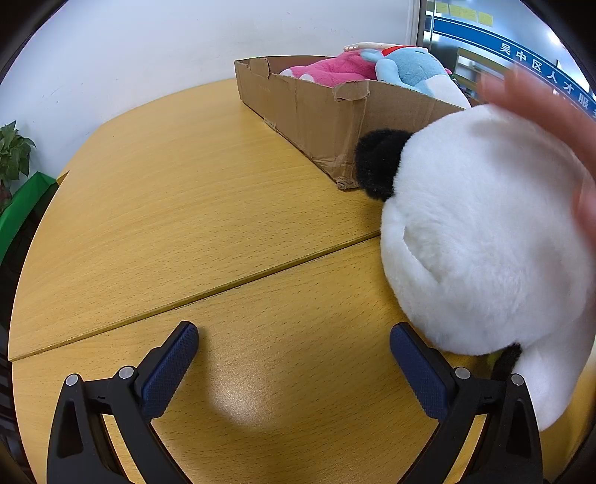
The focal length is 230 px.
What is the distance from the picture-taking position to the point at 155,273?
12.9 centimetres

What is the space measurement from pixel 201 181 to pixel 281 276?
0.408 feet

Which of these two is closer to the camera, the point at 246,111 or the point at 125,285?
the point at 125,285

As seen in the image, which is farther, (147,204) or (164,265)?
(147,204)

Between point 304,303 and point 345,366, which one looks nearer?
point 345,366

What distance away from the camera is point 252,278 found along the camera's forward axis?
129 mm

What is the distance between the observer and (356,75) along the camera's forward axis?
256mm

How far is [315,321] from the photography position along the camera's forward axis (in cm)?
11.4

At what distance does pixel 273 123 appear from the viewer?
0.24m

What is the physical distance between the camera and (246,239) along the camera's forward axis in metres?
0.15

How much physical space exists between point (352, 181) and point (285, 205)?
5.7 cm

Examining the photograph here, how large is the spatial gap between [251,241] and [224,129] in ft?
0.69

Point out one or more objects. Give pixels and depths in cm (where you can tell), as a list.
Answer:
- green plant (14, 152)
- pink plush (331, 68): 27.4 cm
- wooden table (186, 209): 16.5 cm
- cardboard box (327, 115): 14.3 cm
- black ear (380, 162)
- light blue plush (413, 68)

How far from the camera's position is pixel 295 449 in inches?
2.97

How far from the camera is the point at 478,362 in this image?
94mm

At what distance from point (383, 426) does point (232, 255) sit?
0.13 metres

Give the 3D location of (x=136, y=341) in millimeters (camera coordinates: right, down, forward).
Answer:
(-92, 49, 102)

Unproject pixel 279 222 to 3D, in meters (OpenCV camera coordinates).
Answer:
(-0.011, -0.024, 0.155)
